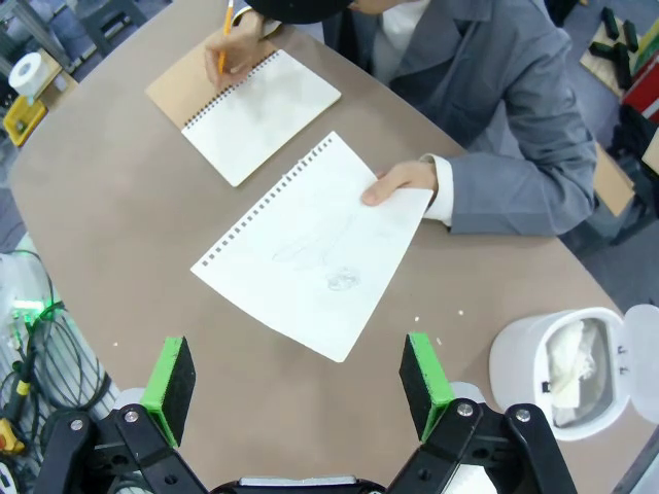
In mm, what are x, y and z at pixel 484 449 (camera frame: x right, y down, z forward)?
(43, 54, 88)

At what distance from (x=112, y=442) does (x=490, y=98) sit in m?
0.515

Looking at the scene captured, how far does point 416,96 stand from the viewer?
0.541 meters

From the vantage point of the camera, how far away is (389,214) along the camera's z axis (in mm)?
370

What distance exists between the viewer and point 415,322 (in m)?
0.452

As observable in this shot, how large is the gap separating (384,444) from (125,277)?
0.425 meters

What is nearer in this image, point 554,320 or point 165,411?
point 165,411

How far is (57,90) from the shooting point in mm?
1482

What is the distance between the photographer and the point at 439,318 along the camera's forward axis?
1.481ft

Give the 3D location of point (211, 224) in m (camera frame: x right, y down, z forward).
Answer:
(-0.163, -0.041, 0.497)

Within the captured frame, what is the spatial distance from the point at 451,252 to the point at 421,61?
0.886ft

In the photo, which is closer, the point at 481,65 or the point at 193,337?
the point at 481,65

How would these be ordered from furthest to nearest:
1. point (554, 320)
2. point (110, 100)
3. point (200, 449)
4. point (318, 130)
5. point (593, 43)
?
1. point (593, 43)
2. point (110, 100)
3. point (318, 130)
4. point (200, 449)
5. point (554, 320)

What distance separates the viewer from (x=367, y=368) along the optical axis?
0.446 m

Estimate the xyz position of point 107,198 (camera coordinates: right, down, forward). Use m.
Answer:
(-0.354, -0.091, 0.520)

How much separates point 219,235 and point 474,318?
0.352 meters

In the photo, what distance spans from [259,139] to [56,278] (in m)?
0.406

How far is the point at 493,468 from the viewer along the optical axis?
8.9cm

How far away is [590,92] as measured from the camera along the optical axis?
1468mm

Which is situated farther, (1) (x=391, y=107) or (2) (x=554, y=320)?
(1) (x=391, y=107)

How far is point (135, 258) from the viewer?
49.6cm

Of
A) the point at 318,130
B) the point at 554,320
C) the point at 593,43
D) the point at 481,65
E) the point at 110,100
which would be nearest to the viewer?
the point at 554,320

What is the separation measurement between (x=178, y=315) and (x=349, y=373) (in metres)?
0.239
